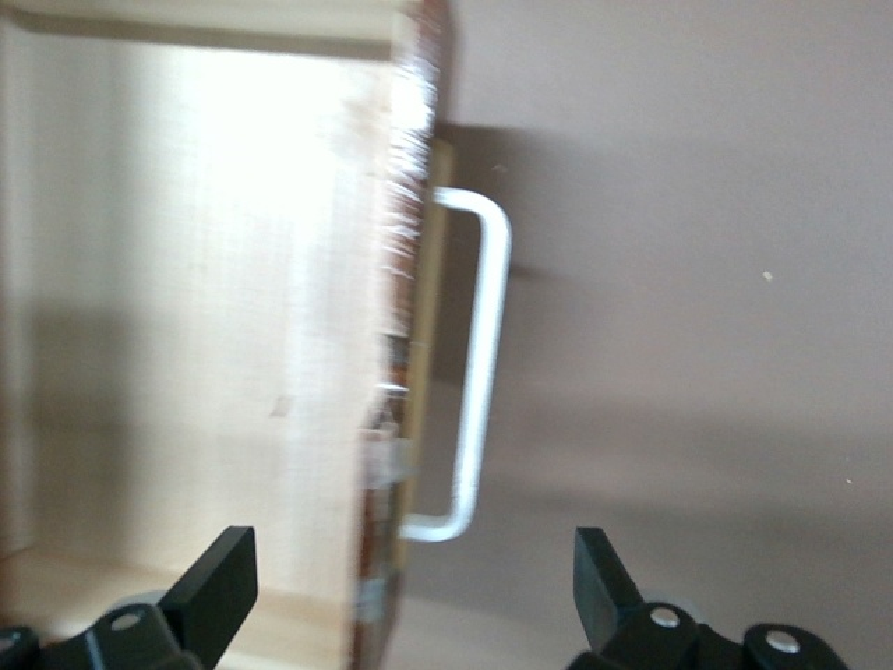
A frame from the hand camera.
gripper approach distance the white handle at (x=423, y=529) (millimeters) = 94
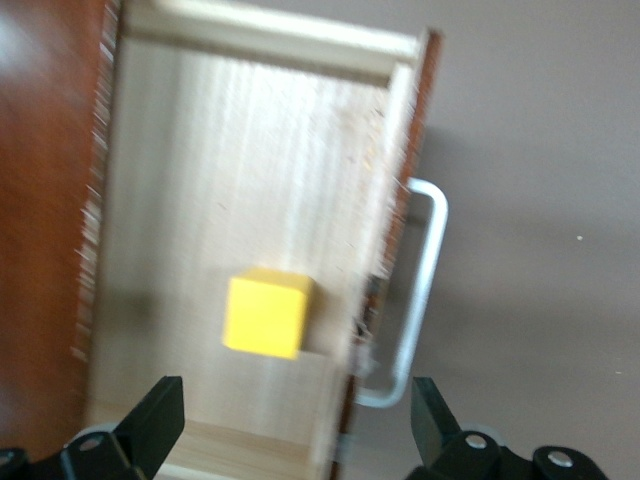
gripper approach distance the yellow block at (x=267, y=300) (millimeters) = 94
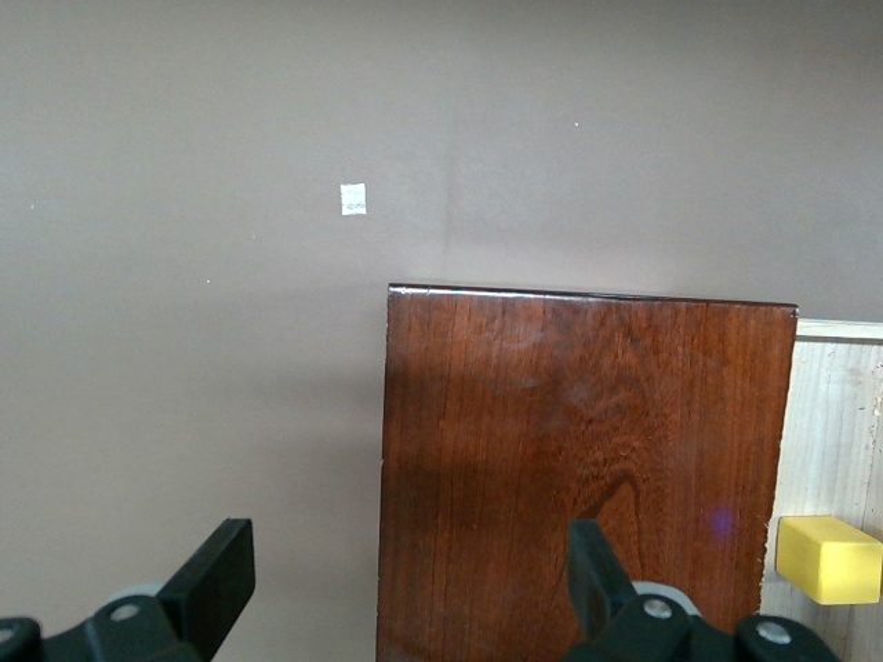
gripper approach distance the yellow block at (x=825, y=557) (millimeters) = 226
